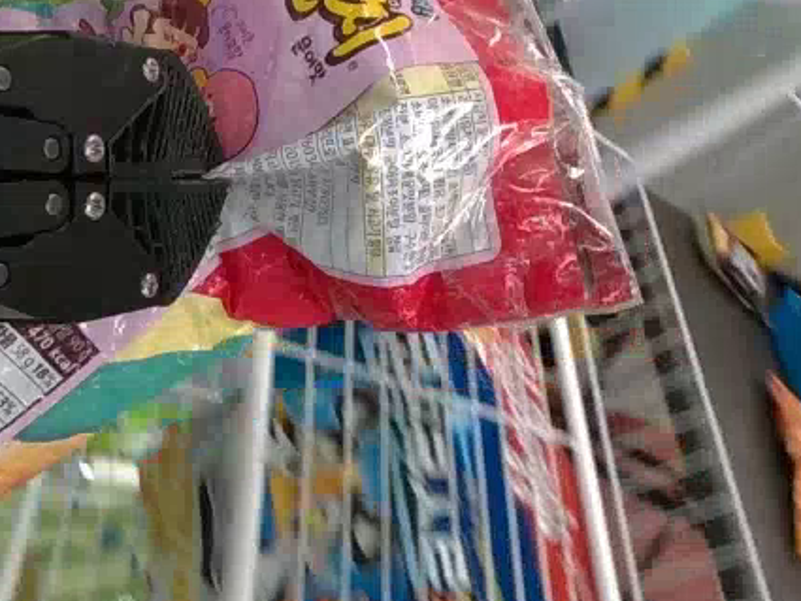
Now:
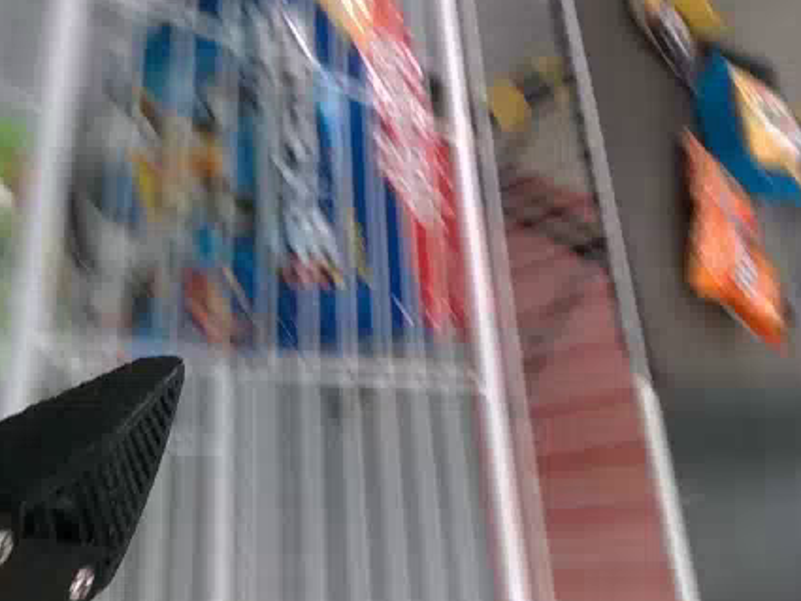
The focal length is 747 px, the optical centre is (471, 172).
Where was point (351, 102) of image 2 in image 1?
[481, 421]
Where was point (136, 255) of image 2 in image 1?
[272, 584]
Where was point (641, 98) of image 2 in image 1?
[721, 343]
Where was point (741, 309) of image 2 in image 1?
out of view
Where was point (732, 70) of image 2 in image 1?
out of view
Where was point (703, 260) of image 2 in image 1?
out of view
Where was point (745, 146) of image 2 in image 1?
out of view
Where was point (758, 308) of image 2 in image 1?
out of view
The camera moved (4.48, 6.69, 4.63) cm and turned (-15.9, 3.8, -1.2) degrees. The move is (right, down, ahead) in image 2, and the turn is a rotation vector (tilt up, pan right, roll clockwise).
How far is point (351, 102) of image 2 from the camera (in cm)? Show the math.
Match in image 1: (481, 421)
Lens distortion: small
Corrected for the turn = (481, 421) rotated by (15.9, -3.8, 1.2) degrees = (429, 205)
Disparity in y = 205 - 102 = 103 px
Pixels from centre = 205 - 172 = 33 px
Depth = (focal length * move down - pixels from centre * move ahead) / disparity = (747 * 6.69 - 33 * 4.63) / 103 = (4997.43 - 152.79) / 103 = 4844.64 / 103 = 47.0 cm
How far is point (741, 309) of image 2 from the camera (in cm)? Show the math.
Match in image 1: out of view, so can't triangulate
Estimated depth ~ 116.8 cm
